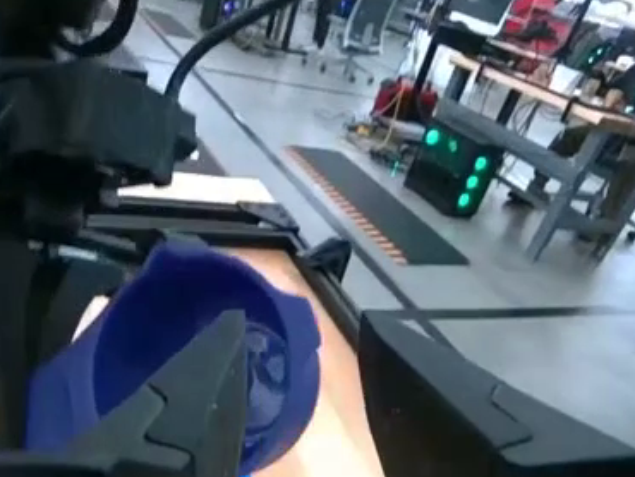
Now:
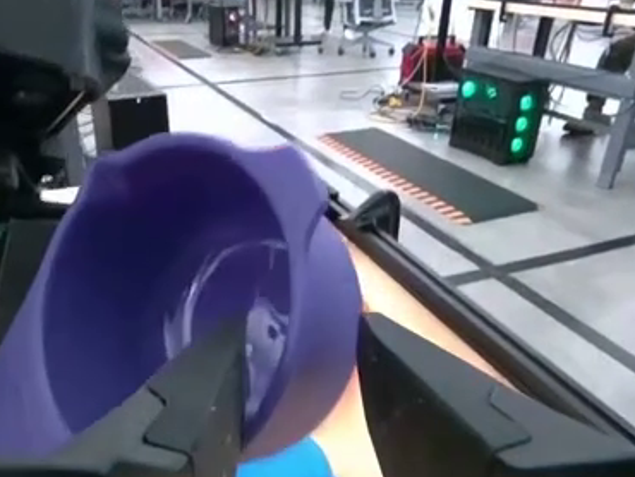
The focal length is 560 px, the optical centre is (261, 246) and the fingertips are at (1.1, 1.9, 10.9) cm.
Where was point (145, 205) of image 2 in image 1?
[184, 281]
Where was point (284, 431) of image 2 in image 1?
[271, 451]
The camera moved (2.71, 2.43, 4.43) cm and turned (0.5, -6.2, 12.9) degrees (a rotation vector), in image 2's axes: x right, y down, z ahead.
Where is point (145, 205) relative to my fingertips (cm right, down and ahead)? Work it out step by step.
In image 1: (184, 281)
Lens distortion: small
With the camera's turn undone = (184, 281) rotated by (-0.5, 6.2, -12.9) degrees = (255, 295)
Parallax in x = 255 − 145 = 110 px
Pixels from centre = 255 − 261 = -6 px
Depth = (focal length × move right − pixels from centre × move ahead) / parallax = (560 × 2.71 − (-6) × 4.43) / 110 = (1517.6 − (-26.58)) / 110 = 1544.18 / 110 = 14.0 cm
Right of the camera = (x − centre x) × depth / focal length = (145 − 261) × 14.0 / 560 = -2.9 cm
Down from the camera = (y − centre y) × depth / focal length = (205 − 246) × 14.0 / 560 = -1.0 cm
Offset = (right, down, depth) − fingertips = (-2.9, -1.0, 14.0) − (1.1, 1.9, 10.9) = (-4.0, -2.9, 3.1) cm
Between the fingers? no
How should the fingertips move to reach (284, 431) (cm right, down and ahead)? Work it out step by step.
In image 1: (271, 451)
Lens distortion: small
With the camera's turn undone = (271, 451) rotated by (-0.5, 6.2, -12.9) degrees = (379, 445)
Parallax in x = 379 − 284 = 95 px
Pixels from centre = 379 − 261 = 118 px
Depth = (focal length × move right − pixels from centre × move ahead) / parallax = (560 × 2.71 − 118 × 4.43) / 95 = (1517.6 − 522.74) / 95 = 994.86 / 95 = 10.5 cm
Right of the camera = (x − centre x) × depth / focal length = (284 − 261) × 10.5 / 560 = 0.4 cm
Down from the camera = (y − centre y) × depth / focal length = (431 − 246) × 10.5 / 560 = 3.5 cm
Offset = (right, down, depth) − fingertips = (0.4, 3.5, 10.5) − (1.1, 1.9, 10.9) = (-0.7, 1.6, -0.4) cm
Between the fingers? maybe
